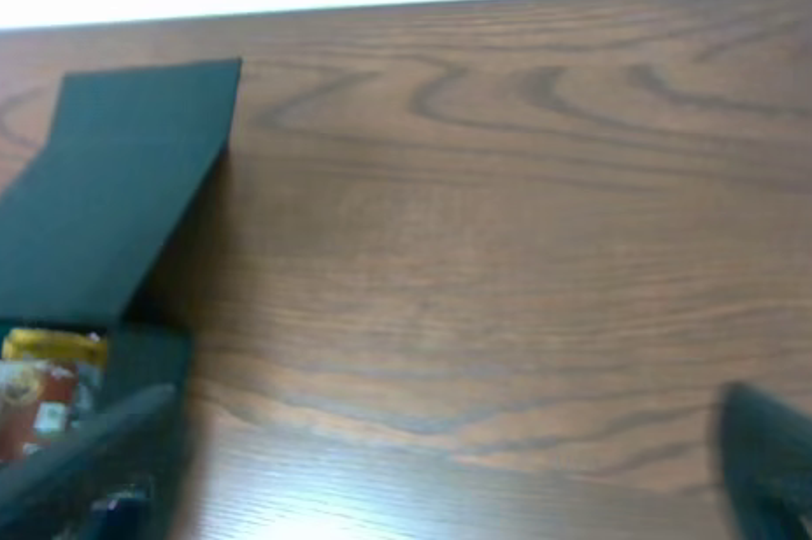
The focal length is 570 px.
Looking at the image, is the lid situated on the gripper's left or right?
left

how far ahead along the gripper direction is the lid
In cm, please. Digits only.
29

